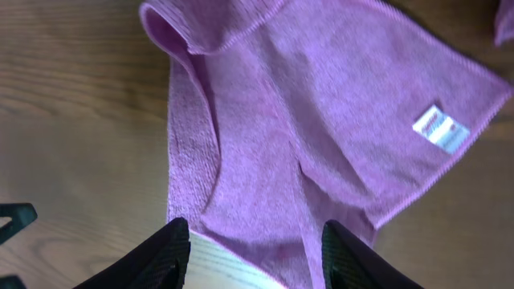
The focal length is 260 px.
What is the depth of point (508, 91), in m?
0.176
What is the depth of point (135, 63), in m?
0.279
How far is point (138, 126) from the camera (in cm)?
29.4
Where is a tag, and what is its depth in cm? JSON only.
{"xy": [441, 128], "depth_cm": 19.2}
